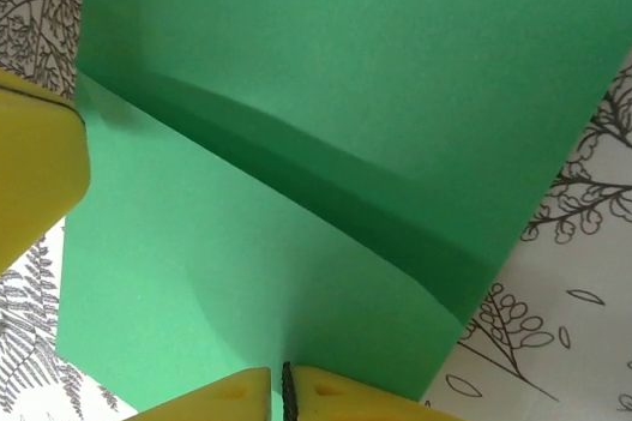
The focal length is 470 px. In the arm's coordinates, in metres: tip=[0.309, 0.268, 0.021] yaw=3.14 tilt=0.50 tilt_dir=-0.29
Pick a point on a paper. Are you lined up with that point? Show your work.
Paper: pixel (367, 65)
Spot straight below the gripper: (300, 360)
Offset right in the picture ≈ 0.013 m
Offset up in the picture ≈ 0.061 m
Picture right, in the arm's axes = (cos(yaw), sin(yaw)) = (cos(3.14), sin(3.14)) = (-1.000, 0.002)
Picture up, in the arm's axes = (-sin(yaw), cos(yaw)) = (-0.002, -1.000)
Move = offset right * picture right + offset up * picture up = 0.013 * (-1.000, 0.002) + 0.061 * (-0.002, -1.000) = (-0.013, -0.061) m
Target = tip + move = (0.309, 0.268) + (-0.013, -0.061) = (0.296, 0.207) m
Distance to move = sqrt((-0.013)^2 + (-0.061)^2) = 0.062 m
Lined up (within 0.02 m)? 0.062 >= 0.02, so no
